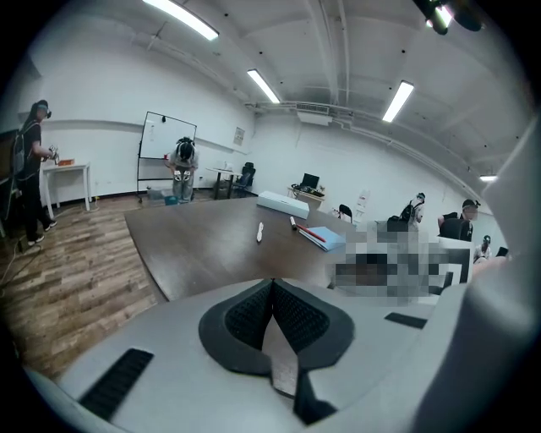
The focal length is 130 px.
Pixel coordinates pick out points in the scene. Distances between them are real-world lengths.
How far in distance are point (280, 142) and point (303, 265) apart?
4558 mm

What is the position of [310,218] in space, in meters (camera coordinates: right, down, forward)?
(0.245, 0.014, 0.795)

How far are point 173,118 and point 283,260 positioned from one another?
135.15 inches

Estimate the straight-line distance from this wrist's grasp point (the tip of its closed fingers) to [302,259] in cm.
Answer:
26.2

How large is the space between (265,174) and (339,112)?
298.2 cm

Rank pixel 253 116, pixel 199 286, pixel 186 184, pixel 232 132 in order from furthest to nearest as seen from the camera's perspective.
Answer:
1. pixel 253 116
2. pixel 232 132
3. pixel 186 184
4. pixel 199 286

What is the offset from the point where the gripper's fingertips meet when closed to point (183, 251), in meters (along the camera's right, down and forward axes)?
(-0.207, 0.025, 0.137)

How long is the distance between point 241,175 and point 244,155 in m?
1.249

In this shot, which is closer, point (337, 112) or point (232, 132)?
point (337, 112)

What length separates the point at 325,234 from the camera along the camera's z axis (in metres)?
0.558

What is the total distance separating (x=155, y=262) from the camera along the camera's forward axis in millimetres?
190

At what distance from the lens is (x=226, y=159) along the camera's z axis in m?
3.848

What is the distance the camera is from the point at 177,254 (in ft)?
0.762

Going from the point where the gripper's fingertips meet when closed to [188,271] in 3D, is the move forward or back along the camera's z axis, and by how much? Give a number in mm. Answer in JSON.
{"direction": "forward", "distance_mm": 94}

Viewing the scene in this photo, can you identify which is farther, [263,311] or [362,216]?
[362,216]

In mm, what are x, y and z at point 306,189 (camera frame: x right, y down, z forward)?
(848, -681, 3067)

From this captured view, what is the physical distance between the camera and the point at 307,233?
0.517 m

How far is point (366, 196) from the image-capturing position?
3125mm

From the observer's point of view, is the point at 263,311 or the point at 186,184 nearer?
the point at 263,311

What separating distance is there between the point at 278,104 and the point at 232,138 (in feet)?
5.867

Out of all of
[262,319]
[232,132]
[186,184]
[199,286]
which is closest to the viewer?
[262,319]

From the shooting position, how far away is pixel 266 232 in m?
0.456

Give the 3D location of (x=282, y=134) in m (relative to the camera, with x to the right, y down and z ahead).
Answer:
(0.363, -2.832, 3.935)

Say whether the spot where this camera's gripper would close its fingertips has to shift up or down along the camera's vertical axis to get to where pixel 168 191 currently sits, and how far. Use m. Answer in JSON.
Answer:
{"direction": "up", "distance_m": 0.611}

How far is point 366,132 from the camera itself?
2563 millimetres

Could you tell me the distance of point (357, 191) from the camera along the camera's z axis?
10.580 feet

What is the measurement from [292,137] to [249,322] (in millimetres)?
4671
